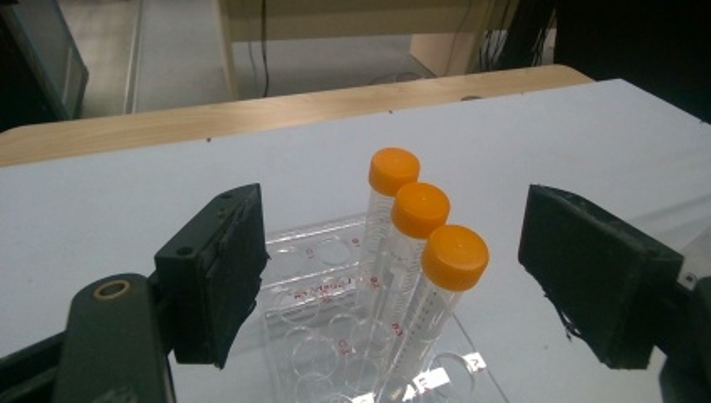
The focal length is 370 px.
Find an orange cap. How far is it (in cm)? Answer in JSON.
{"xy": [455, 254], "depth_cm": 11.8}
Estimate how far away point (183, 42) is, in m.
2.208
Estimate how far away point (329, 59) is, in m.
2.168
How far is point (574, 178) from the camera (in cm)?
35.9
